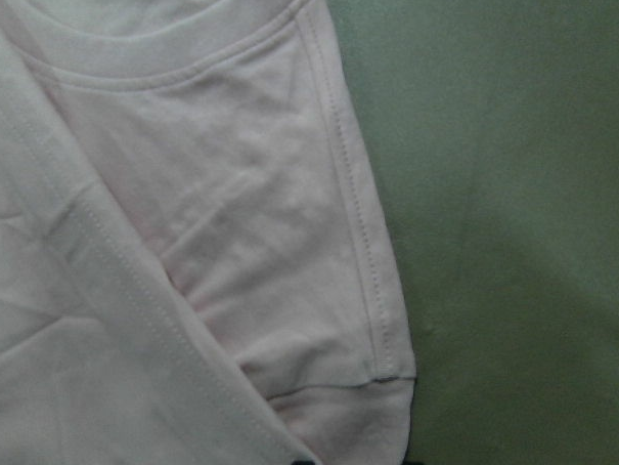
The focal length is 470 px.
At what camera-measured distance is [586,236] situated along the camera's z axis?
0.479 ft

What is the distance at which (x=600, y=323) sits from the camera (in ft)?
0.469

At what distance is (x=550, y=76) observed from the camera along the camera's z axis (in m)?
0.152

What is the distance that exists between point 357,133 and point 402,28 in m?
0.039

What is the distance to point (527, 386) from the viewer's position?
0.473 ft

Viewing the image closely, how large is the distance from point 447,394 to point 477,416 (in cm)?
1.1

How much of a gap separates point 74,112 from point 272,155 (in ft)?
0.252

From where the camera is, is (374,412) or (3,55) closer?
(374,412)

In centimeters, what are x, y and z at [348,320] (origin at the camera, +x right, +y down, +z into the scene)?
(1.3, 2.8, 15.2)

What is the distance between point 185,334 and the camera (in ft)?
0.514

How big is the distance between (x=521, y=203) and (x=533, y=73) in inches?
1.70

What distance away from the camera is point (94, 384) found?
6.36 inches

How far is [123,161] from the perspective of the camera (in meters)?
0.171

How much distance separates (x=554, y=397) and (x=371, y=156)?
0.094 meters

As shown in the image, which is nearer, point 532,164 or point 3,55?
point 532,164

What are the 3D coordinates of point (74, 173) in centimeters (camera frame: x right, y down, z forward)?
(-8.2, -2.0, 16.6)

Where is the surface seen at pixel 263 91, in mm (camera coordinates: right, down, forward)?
(-16, -49, 165)

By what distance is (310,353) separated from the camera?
0.502ft

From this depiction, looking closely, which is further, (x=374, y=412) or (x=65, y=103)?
(x=65, y=103)

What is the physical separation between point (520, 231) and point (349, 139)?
0.063 metres

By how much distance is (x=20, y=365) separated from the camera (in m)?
0.165
